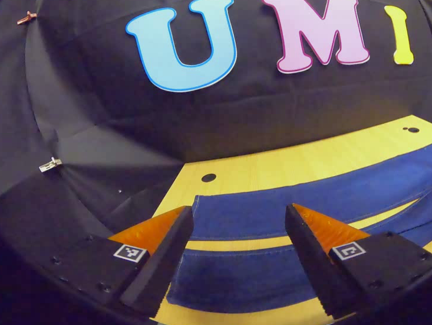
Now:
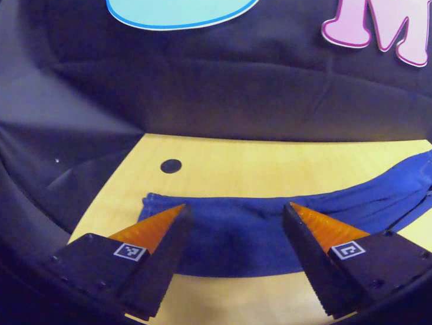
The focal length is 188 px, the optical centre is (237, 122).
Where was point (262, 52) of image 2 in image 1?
[247, 91]
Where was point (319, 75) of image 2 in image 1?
[288, 95]
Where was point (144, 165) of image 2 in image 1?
[186, 186]
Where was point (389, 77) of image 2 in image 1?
[342, 79]
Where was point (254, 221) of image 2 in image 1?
[273, 200]
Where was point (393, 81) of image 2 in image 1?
[347, 81]
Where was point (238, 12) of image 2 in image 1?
[227, 72]
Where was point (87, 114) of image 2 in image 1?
[135, 155]
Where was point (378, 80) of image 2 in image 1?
[333, 85]
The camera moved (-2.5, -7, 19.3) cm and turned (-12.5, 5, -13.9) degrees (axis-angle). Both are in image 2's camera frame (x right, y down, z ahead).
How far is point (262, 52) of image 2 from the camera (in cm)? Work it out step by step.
Match in image 1: (247, 91)
Lens distortion: too large to triangulate
Depth: about 30.9 cm
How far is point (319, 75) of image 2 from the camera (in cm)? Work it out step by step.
Match in image 1: (288, 95)
Lens distortion: too large to triangulate
Depth: about 33.9 cm
